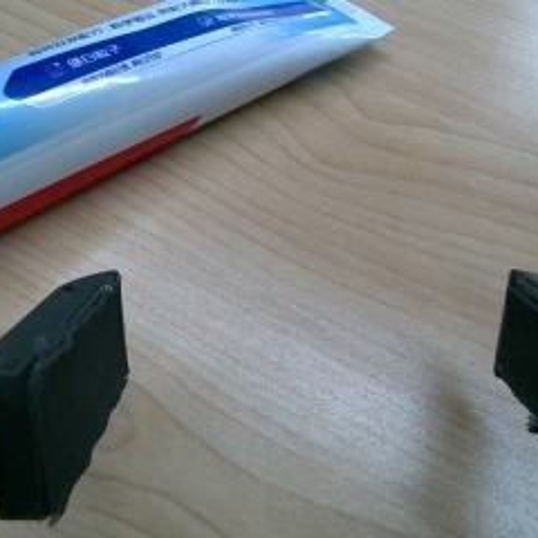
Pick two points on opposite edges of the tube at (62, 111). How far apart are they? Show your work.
Real size ≈ 3.7 cm
Edges: (33, 50), (95, 179)
Size in the image = √((95 - 33)² + (179 - 50)²) = 143 px
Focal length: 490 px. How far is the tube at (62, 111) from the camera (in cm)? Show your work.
Depth = focal length × real size / size in the image = 490 × 3.7 / 143 = 12.7 cm
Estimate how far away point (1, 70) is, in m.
0.125
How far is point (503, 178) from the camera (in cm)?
14.7
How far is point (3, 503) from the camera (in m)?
0.065
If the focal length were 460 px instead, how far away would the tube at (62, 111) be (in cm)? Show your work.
Depth = focal length × real size / size in the image = 460 × 3.7 / 143 = 11.9 cm
